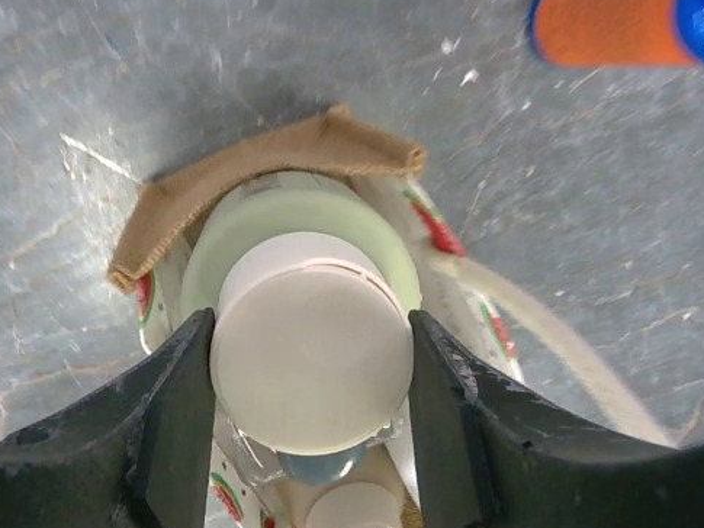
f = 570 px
Q: How far does the point at (80, 293) lie from the point of view of this shot?
A: 352 mm
Q: How far does the point at (3, 414) lie from the point of view of this shot?
A: 365 mm
Q: How far does the point at (158, 409) lie from the point of view of this shot?
A: 84 mm
Q: How far does the point at (225, 122) lie from the point of view of this shot?
A: 340 mm
